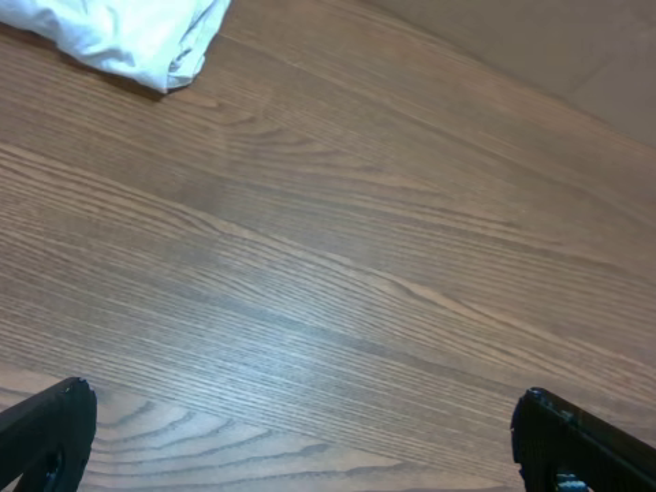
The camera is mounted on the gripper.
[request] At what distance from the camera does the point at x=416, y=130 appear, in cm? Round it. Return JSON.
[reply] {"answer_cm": 53}
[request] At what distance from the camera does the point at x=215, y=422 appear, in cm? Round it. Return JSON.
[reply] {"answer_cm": 33}
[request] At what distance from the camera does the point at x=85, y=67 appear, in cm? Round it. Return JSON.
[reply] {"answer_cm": 40}
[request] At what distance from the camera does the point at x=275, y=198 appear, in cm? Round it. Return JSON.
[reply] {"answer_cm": 42}
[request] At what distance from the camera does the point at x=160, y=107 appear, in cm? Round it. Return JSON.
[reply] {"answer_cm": 41}
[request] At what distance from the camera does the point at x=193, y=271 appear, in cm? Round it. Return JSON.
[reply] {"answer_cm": 37}
